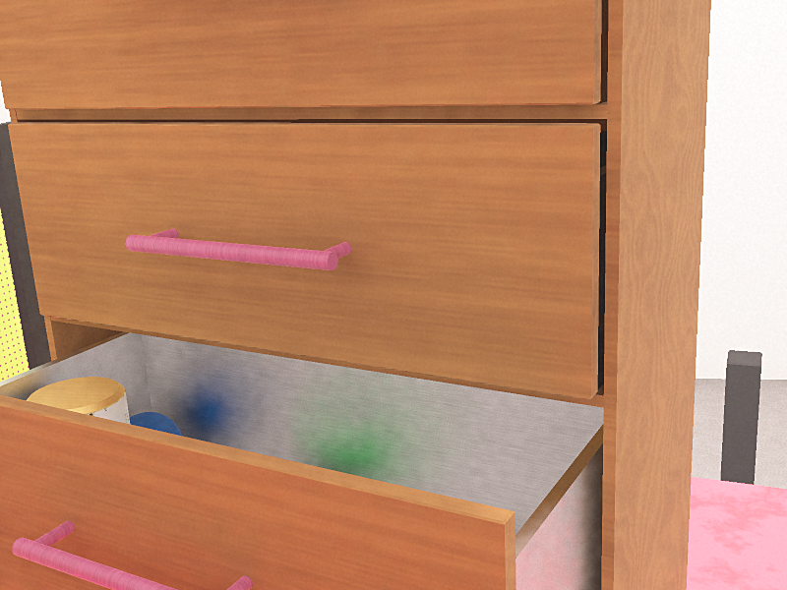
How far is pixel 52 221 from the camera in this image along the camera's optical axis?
68.1 cm

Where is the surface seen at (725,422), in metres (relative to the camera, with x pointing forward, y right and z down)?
(2.256, 0.827, 0.317)

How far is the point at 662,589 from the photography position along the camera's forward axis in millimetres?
664

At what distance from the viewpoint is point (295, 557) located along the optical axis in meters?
0.47

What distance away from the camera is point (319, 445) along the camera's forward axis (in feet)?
2.40

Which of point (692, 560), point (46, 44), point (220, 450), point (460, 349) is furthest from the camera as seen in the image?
point (692, 560)

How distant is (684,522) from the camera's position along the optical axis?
713mm

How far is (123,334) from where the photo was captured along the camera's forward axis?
78.6cm

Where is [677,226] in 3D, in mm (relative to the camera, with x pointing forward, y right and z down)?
(594, 186, -45)

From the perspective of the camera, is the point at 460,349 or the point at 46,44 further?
the point at 46,44

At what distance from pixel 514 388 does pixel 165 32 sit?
0.31 m

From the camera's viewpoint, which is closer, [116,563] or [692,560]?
[116,563]

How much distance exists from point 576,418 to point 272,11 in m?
0.33

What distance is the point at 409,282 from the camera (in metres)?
0.54

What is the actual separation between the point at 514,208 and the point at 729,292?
10.398 feet

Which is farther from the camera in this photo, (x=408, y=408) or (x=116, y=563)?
(x=408, y=408)

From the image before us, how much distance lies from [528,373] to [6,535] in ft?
1.21

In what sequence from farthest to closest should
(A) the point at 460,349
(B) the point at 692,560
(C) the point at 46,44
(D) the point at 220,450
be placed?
1. (B) the point at 692,560
2. (C) the point at 46,44
3. (A) the point at 460,349
4. (D) the point at 220,450

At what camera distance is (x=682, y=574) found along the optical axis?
0.73 meters

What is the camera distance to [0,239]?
1299mm

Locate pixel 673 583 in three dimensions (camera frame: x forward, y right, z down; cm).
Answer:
(69.8, 21.6, 22.2)

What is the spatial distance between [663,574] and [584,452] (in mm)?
197

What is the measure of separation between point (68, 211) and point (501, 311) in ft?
1.14
